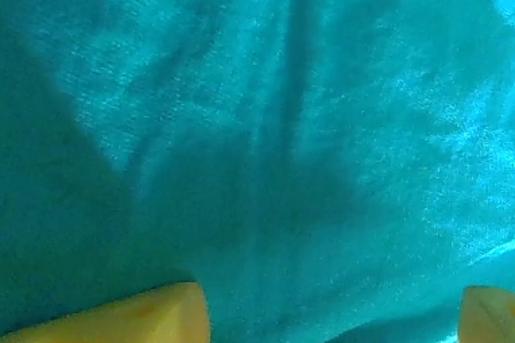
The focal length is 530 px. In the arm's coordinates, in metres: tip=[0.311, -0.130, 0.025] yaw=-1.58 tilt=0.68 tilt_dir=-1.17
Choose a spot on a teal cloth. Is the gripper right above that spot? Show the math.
Teal cloth: pixel (339, 62)
Spot straight below the gripper: (299, 289)
Offset right in the picture ≈ 0.012 m
Offset up in the picture ≈ 0.042 m
Picture right, in the arm's axes = (cos(yaw), sin(yaw)) = (cos(-1.58), sin(-1.58)) = (-0.009, -1.000)
Picture up, in the arm's axes = (-sin(yaw), cos(yaw)) = (1.000, -0.009)
Move = offset right × picture right + offset up × picture up = 0.012 × (-0.009, -1.000) + 0.042 × (1.000, -0.009) = (0.042, -0.012) m
Goal = tip + move = (0.311, -0.130) + (0.042, -0.012) = (0.353, -0.142) m
Length of the move = √(0.042² + (-0.012)²) = 0.044 m
Lined up (within 0.02 m)? 0.044 ≥ 0.02, so no
